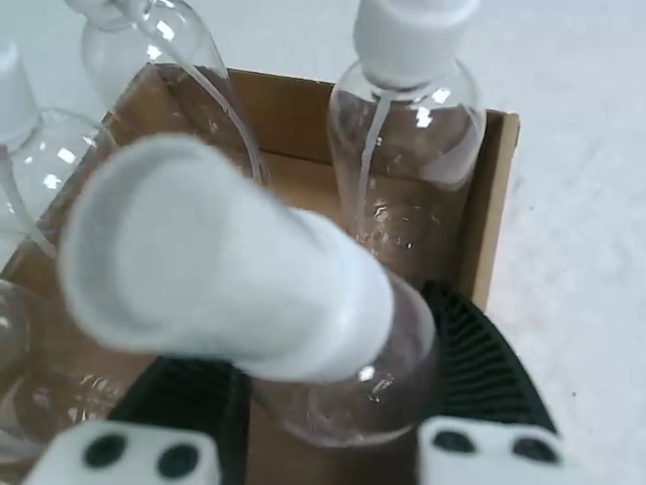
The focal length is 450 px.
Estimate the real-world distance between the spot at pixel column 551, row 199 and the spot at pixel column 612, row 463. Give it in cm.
10.6
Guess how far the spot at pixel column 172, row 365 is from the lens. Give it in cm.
9.9
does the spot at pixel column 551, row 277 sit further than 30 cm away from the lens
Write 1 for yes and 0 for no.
0
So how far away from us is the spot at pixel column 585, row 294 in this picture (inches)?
7.2
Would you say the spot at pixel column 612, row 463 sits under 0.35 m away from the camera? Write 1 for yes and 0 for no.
1
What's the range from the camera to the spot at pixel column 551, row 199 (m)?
0.203
